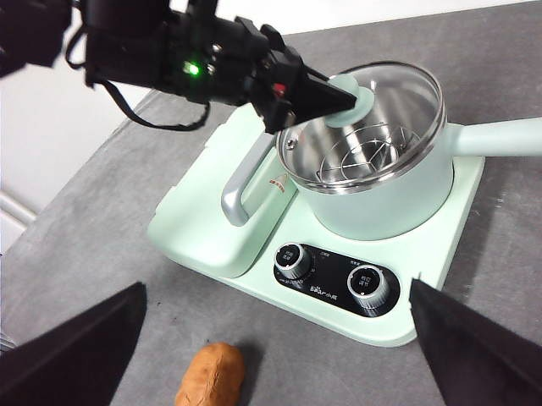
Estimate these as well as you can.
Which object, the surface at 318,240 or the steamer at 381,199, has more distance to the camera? The surface at 318,240 is deeper.
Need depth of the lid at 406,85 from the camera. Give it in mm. I'd estimate 360 mm.
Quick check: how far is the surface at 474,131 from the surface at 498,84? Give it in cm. Close to 23.8 cm.
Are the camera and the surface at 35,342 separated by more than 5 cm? Yep
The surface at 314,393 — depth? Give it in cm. It's roughly 36.9 cm from the lens.
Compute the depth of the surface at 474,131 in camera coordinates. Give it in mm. Somewhere near 326 mm.
